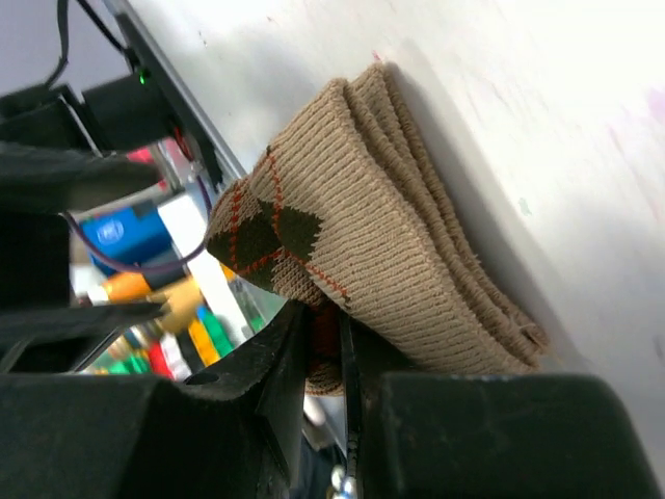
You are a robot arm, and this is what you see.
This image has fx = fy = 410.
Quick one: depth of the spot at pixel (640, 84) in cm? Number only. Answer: 4.6
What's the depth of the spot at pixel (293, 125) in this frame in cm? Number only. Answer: 8.6
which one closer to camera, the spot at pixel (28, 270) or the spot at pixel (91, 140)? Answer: spot at pixel (28, 270)
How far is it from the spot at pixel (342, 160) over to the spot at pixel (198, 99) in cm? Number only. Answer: 24.8
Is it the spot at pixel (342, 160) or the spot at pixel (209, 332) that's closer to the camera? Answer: spot at pixel (342, 160)
